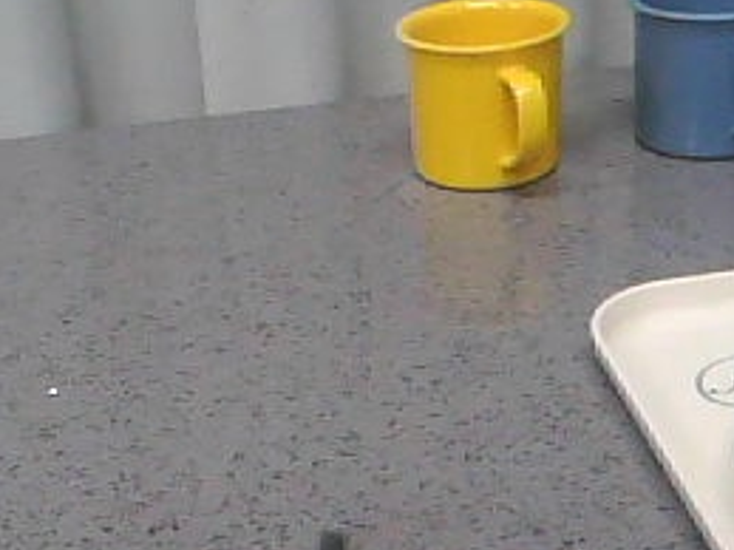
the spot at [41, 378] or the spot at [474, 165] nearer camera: The spot at [41, 378].
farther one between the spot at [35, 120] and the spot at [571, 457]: The spot at [35, 120].
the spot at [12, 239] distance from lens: 62.2 centimetres.
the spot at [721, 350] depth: 47.9 centimetres.
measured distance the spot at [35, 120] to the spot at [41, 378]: 27.3 centimetres.
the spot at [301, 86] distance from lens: 75.2 centimetres.
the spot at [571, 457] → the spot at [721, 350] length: 8.1 centimetres.
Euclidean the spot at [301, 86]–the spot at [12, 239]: 19.9 centimetres.
